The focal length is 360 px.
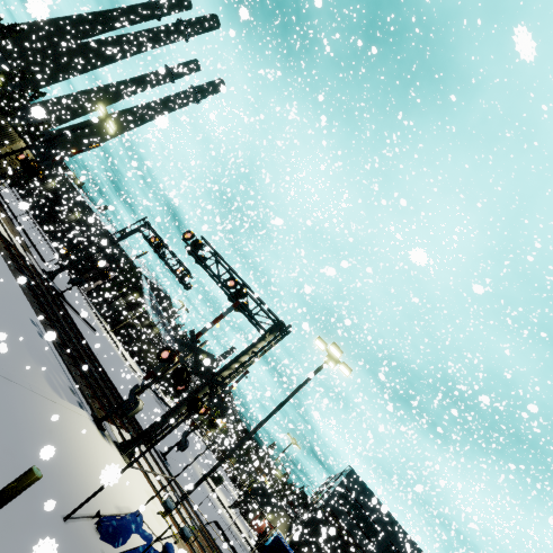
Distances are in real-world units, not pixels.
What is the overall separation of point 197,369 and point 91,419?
423cm

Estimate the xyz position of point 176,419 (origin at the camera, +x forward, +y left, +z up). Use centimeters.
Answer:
(1682, 423, -608)

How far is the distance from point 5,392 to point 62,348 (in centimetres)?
1088

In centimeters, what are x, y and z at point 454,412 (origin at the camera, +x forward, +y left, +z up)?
(1042, -524, -390)

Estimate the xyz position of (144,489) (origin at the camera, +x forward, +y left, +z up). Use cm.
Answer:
(1600, 518, -845)

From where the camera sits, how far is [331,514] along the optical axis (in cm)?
5107

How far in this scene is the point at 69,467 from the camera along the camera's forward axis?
34.3ft

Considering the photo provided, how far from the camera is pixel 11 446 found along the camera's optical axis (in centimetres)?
846

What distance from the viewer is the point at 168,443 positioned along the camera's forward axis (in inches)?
1386

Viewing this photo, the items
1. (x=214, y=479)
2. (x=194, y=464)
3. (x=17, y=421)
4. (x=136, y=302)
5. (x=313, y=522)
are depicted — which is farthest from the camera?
(x=136, y=302)

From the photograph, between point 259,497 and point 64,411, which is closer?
point 64,411

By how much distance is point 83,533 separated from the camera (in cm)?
890

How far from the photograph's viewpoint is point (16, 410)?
385 inches

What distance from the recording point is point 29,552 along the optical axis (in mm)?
6781

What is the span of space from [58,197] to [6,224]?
4327cm

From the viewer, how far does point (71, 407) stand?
14.0m

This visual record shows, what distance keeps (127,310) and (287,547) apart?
5562 centimetres

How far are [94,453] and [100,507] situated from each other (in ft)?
8.99

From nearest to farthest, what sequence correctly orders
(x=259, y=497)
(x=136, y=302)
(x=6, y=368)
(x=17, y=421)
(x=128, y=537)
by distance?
(x=17, y=421) → (x=128, y=537) → (x=6, y=368) → (x=259, y=497) → (x=136, y=302)

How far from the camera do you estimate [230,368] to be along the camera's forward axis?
59.6 feet

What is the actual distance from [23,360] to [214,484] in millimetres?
39920

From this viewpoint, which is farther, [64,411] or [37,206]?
[37,206]

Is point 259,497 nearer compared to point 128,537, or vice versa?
point 128,537
